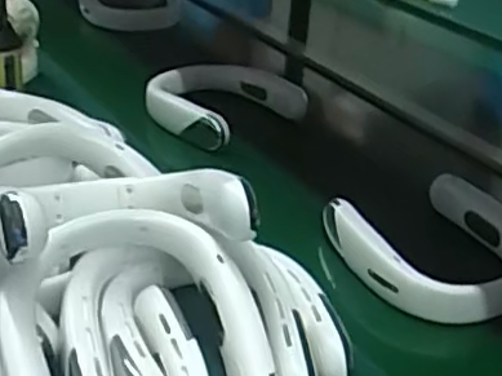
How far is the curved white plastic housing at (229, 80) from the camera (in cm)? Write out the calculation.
Endpoints: (145, 105), (307, 105)
Physical size ≈ 24.1 cm
Size in pixels = 307 - 145 = 162 px
Focal length ≈ 730 px
Distance from the camera = focal length · physical size / size in pixels = 730 · 24.1 / 162 = 108.6 cm
